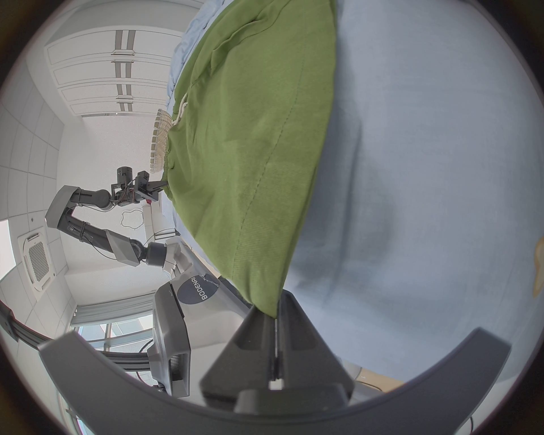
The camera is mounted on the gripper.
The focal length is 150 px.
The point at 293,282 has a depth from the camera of 10.6 cm.
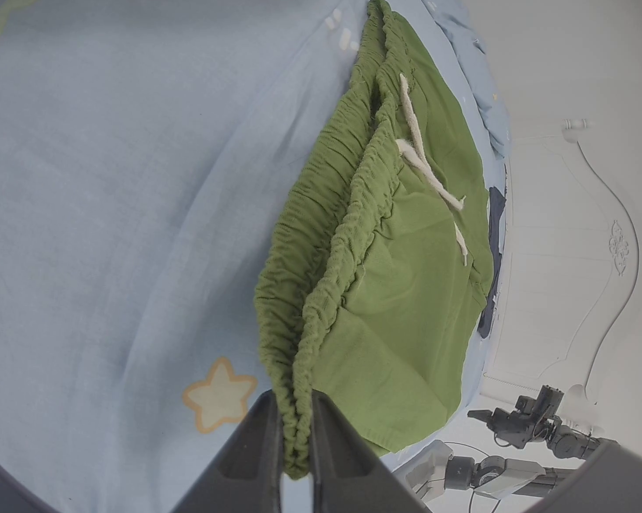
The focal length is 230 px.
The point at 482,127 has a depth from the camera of 57.2 cm.
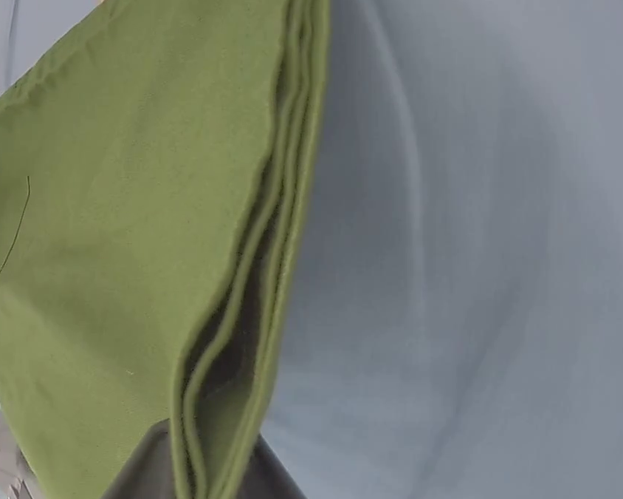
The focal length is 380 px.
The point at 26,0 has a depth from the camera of 35.4 cm.
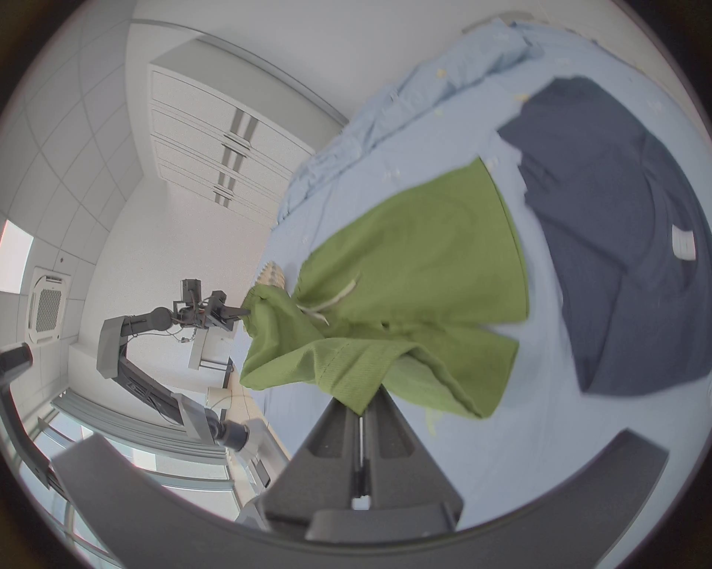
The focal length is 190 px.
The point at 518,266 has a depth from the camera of 17.0 cm.
